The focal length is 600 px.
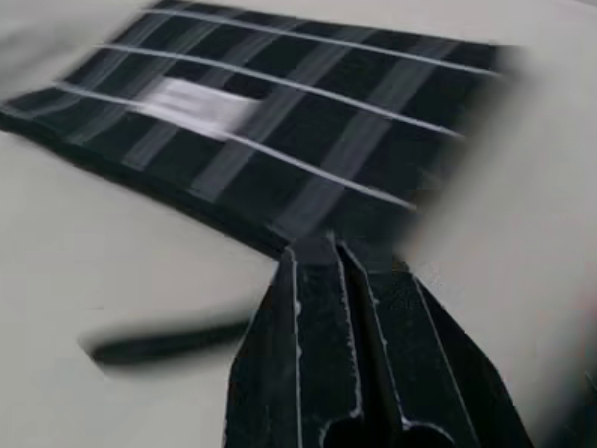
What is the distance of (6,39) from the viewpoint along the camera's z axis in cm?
36.9

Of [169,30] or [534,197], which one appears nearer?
[534,197]

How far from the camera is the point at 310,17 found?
31.6cm

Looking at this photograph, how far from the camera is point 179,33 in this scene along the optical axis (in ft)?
0.992

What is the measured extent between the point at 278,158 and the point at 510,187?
8.5 cm

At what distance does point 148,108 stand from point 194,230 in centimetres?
6.9

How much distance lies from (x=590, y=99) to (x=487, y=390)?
206mm

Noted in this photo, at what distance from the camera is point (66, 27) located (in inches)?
14.20

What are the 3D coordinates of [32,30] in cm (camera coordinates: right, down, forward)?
(-17.1, -12.4, 36.9)

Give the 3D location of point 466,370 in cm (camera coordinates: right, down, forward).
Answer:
(1.8, 1.6, 6.6)

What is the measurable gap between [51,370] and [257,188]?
9.4 centimetres

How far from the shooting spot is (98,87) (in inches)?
11.46

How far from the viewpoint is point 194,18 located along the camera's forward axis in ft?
1.020

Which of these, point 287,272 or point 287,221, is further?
point 287,221

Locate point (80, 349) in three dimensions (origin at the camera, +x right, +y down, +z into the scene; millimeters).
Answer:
(-75, 43, 204)

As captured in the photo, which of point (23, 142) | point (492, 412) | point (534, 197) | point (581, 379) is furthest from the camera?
point (23, 142)

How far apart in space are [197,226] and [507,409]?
0.585 ft

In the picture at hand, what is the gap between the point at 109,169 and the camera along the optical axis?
9.78 inches

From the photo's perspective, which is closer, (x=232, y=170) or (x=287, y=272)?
(x=287, y=272)

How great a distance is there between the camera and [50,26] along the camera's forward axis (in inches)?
14.45

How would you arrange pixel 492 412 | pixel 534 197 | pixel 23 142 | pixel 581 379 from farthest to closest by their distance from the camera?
pixel 23 142 > pixel 534 197 > pixel 581 379 > pixel 492 412

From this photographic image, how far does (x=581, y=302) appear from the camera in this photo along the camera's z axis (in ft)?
0.581
